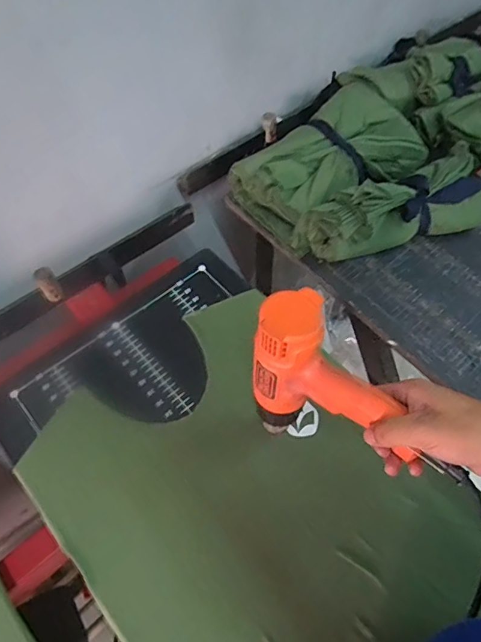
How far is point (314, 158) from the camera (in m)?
0.76
